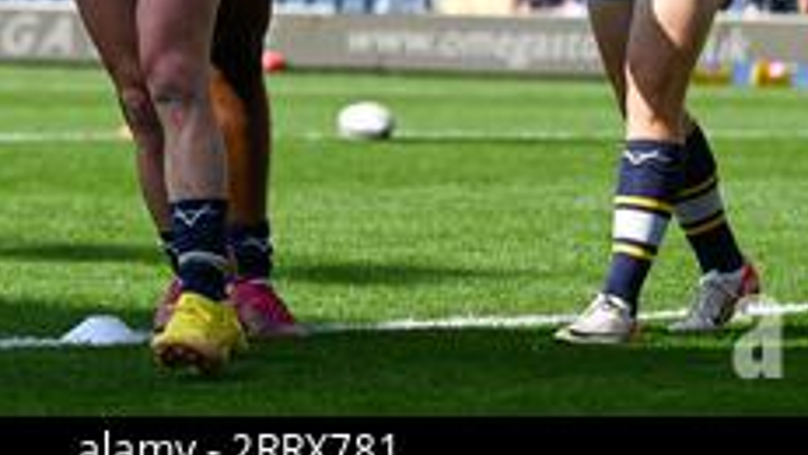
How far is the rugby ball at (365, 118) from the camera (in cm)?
2328.1
